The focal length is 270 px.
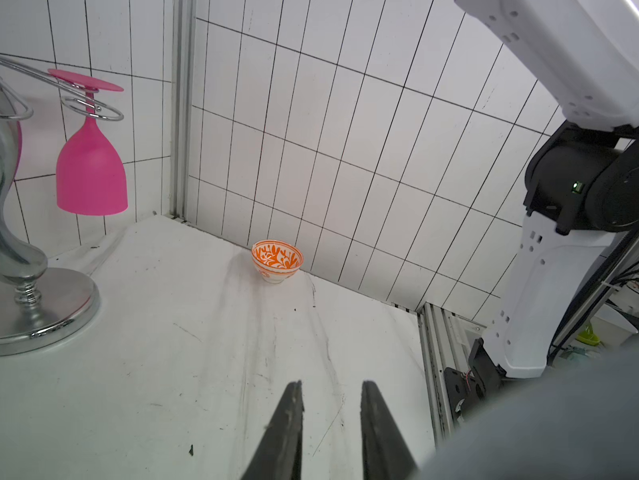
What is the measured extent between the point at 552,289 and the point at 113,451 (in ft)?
1.614

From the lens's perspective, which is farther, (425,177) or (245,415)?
(425,177)

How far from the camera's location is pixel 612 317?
2.243ft

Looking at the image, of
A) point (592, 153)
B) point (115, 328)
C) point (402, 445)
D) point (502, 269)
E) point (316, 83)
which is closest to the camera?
point (402, 445)

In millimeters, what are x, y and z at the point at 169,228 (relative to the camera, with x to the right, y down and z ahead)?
(-357, -25, 648)

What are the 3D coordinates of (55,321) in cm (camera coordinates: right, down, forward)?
(-34.8, 10.1, 36.2)

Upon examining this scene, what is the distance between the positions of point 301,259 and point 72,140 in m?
0.414

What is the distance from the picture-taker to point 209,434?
1.044ft

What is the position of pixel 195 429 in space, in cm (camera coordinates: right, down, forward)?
(-14.6, 20.8, 31.9)

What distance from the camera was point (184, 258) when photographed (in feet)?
1.886

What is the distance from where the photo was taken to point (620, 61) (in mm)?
185

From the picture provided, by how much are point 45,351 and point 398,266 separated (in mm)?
642

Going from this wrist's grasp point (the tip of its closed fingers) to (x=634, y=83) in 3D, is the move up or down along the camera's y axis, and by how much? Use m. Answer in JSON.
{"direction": "up", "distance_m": 0.158}

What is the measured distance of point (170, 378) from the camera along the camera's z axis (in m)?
0.359

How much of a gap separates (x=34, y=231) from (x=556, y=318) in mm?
752

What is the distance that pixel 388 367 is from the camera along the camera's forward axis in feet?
1.572

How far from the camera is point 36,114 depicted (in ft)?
1.345

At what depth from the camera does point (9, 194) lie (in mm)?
410

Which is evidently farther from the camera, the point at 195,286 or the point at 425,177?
the point at 425,177

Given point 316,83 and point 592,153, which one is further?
point 316,83

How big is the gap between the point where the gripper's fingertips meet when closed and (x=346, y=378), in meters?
0.379

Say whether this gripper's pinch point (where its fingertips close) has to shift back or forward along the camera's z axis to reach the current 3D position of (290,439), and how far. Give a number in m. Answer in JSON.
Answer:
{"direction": "back", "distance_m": 0.025}

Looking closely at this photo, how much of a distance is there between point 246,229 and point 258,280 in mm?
218

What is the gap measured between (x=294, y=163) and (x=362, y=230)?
0.739 ft

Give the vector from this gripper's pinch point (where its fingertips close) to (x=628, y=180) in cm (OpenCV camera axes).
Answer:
(25.6, -9.8, 12.4)

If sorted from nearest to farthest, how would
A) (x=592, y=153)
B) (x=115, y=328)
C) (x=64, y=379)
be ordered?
1. (x=592, y=153)
2. (x=64, y=379)
3. (x=115, y=328)

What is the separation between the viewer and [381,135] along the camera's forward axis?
0.581m
